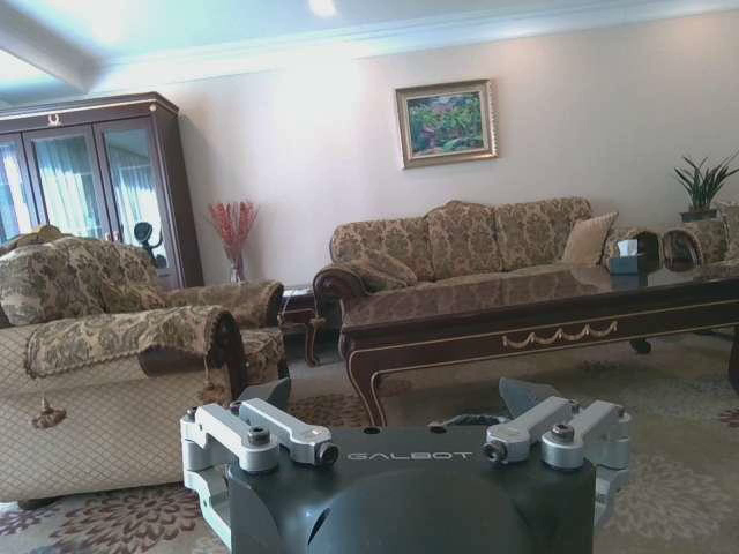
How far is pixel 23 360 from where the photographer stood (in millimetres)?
1421

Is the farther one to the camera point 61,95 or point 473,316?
point 61,95

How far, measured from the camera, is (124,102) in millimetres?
3262

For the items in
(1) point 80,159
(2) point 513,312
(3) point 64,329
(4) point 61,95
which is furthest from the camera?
(4) point 61,95

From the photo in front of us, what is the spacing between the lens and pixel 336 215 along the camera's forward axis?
12.532ft

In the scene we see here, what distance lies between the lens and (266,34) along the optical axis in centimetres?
357.5

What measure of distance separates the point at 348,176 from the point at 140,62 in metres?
1.92

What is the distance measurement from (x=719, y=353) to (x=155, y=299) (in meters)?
2.85

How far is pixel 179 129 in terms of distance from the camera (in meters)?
3.73

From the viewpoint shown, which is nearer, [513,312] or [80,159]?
[513,312]

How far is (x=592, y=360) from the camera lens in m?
2.50

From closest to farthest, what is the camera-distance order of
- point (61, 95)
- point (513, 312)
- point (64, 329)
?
point (64, 329) → point (513, 312) → point (61, 95)

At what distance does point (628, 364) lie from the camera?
2385 mm

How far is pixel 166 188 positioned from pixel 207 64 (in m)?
1.14

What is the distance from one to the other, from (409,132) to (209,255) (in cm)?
196.0

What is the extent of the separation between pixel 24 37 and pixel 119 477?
309.6cm

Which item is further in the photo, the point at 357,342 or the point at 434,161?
the point at 434,161

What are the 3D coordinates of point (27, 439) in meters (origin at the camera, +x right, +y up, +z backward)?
(-1.197, -0.543, -1.573)

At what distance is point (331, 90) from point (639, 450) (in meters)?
3.30

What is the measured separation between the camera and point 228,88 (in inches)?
145.55

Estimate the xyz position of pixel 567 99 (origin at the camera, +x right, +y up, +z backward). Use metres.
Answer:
(1.626, 1.519, -3.736)

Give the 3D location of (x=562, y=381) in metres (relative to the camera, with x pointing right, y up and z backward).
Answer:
(0.950, -0.486, -2.243)

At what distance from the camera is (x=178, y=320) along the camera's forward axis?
1.46m
